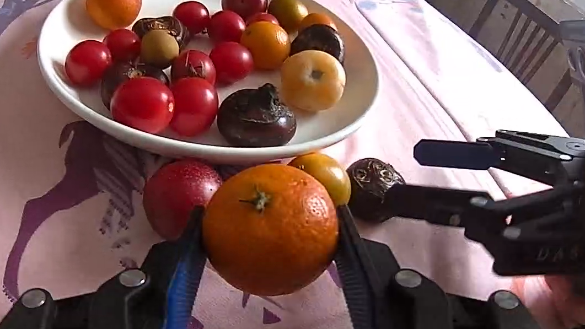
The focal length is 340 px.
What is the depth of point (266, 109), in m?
0.181
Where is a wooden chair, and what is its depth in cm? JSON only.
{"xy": [522, 44], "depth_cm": 75.1}
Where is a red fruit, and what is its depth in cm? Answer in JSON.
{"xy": [178, 195], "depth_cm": 13.5}
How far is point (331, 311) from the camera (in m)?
0.143
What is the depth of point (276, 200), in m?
0.099
